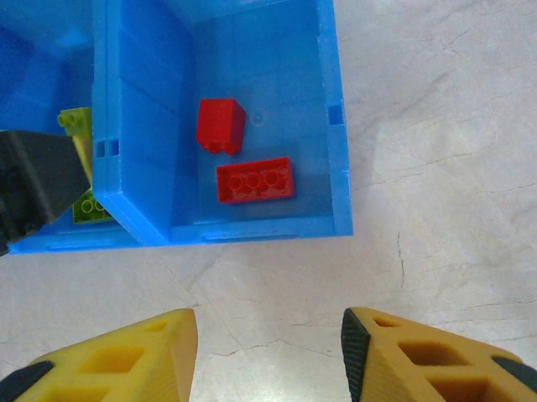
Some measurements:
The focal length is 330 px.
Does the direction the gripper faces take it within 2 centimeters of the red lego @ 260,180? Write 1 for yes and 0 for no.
0
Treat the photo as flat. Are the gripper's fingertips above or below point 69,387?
above
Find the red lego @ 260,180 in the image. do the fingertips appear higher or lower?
lower
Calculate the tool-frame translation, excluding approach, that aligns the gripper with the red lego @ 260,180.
left 0.6 centimeters; down 3.4 centimeters
